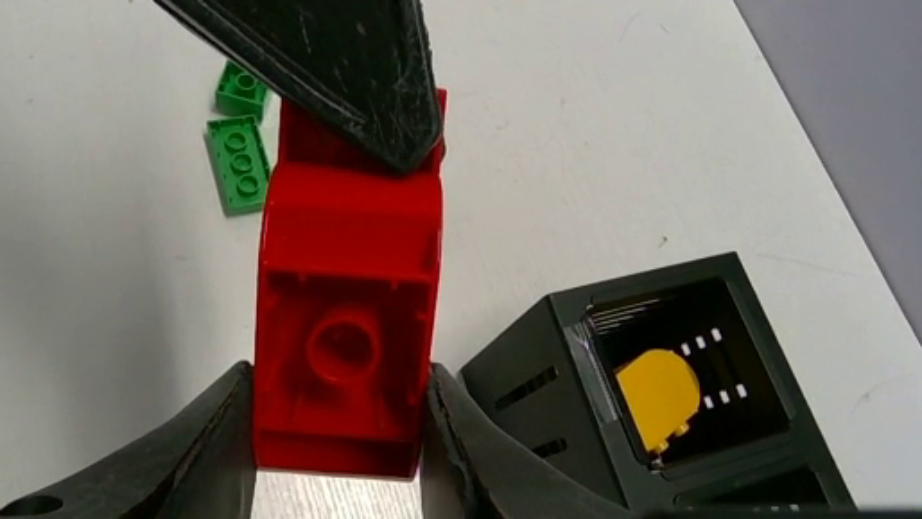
the low red block - width: 3.1cm.
camera range to the small green cube seen at (239,160): 44.6cm.
length of the low red block: 6.0cm.
measured distance the small green cube seen at (239,160) to the low red block seen at (352,232): 34.1cm.
